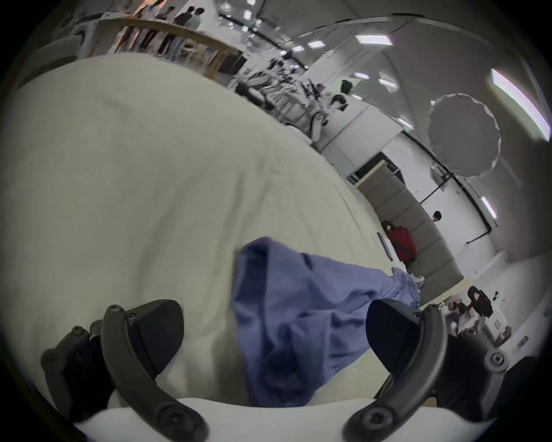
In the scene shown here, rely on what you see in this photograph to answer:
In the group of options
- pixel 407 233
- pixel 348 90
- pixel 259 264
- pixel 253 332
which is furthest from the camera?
pixel 348 90

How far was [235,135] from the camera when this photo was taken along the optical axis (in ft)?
0.953

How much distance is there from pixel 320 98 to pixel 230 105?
2076mm

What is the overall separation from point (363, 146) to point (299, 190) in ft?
10.024

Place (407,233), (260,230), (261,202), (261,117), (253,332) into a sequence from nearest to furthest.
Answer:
(253,332)
(260,230)
(261,202)
(261,117)
(407,233)

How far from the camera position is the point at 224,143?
0.792 ft

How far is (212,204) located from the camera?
0.492ft

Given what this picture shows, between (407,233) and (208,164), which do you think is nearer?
(208,164)

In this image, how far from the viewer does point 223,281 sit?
113 millimetres

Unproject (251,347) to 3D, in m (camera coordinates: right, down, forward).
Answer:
(-0.017, 0.088, 0.092)

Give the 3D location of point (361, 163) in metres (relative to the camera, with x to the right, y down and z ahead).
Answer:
(1.539, -1.059, 2.585)

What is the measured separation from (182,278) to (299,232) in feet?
0.535

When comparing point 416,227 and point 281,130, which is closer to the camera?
point 281,130

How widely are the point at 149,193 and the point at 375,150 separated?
319.9 cm

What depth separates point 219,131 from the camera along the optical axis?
0.848 ft

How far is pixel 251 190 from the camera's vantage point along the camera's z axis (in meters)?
0.208

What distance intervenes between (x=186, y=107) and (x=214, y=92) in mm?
339

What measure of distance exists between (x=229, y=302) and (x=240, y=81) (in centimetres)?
395.1

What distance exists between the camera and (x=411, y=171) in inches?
196.66

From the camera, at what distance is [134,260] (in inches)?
2.97

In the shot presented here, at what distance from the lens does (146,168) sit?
11.6cm

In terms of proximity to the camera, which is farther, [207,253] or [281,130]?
[281,130]

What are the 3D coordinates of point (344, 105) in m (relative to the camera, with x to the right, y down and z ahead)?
(1.029, -1.751, 1.931)
